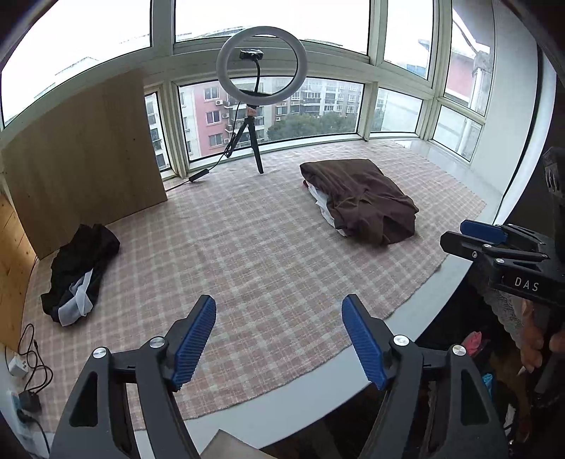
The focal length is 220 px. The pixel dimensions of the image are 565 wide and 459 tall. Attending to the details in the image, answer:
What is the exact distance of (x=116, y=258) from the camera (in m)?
0.410

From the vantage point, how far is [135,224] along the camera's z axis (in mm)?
492

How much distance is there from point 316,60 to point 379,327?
0.815 metres

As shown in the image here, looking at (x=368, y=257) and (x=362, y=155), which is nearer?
(x=368, y=257)

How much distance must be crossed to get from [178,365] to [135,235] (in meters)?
0.520

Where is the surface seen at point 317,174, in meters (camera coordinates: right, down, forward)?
(0.103, -0.171, 0.561)

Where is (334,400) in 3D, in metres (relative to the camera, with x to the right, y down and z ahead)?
(0.081, 0.236, 0.242)

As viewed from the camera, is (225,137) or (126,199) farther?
(225,137)

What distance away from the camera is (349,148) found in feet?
2.865

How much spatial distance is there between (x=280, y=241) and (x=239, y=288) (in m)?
0.143

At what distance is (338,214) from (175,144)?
0.522 metres

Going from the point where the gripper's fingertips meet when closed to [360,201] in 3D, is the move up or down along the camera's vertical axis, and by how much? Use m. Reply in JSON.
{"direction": "up", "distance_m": 0.122}

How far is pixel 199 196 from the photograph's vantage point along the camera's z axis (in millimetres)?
576

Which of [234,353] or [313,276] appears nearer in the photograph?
[234,353]

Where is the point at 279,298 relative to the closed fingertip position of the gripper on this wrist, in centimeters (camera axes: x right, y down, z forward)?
(0.1, 7.3, 24.5)

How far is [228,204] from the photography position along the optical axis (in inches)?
21.77

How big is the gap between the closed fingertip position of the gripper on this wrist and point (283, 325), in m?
0.231

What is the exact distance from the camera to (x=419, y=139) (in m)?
1.172

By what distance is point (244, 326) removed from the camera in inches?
13.18

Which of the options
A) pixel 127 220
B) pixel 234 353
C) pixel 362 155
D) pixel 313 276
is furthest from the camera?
pixel 362 155

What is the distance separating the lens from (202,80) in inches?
19.64

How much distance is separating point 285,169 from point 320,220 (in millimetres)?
263

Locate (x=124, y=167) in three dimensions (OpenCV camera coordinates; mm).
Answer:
(-387, -175, 422)

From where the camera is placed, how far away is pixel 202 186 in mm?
608

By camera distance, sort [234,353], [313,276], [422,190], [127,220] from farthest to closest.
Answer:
1. [422,190]
2. [127,220]
3. [313,276]
4. [234,353]

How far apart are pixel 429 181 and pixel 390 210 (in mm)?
468

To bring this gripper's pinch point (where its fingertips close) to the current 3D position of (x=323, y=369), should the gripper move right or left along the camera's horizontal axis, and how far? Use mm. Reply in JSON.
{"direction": "right", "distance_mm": 66}
